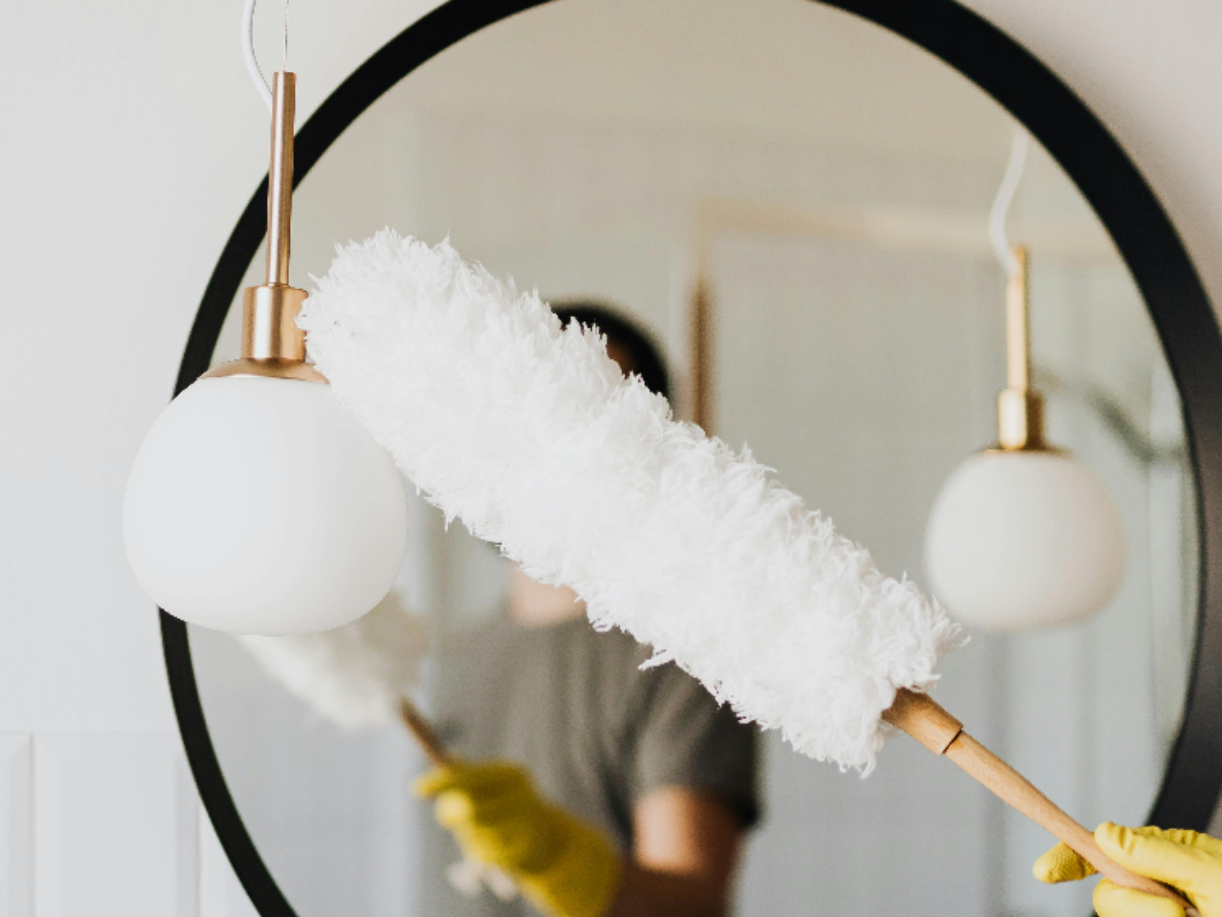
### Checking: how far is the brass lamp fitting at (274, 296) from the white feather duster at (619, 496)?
~20 cm

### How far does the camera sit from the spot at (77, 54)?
~113 cm

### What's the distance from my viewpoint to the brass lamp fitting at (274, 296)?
~79 cm

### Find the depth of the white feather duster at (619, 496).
~79 cm

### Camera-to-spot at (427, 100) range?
~113 cm

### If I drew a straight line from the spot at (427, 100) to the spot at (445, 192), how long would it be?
~7 cm

